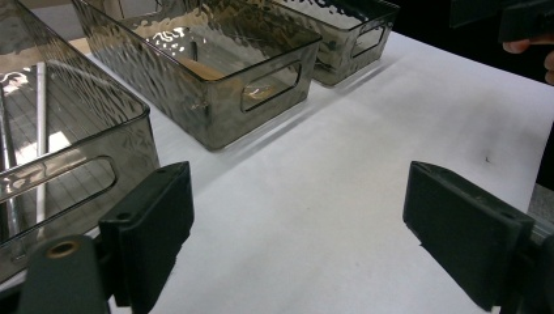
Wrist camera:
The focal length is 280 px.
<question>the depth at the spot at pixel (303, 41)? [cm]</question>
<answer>around 31.4 cm</answer>
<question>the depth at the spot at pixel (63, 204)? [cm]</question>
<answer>around 20.9 cm</answer>
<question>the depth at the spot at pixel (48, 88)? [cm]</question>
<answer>around 30.8 cm</answer>
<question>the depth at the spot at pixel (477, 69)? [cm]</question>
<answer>around 46.0 cm</answer>
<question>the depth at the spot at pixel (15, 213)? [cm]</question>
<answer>around 19.8 cm</answer>
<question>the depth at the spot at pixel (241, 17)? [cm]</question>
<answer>around 36.4 cm</answer>
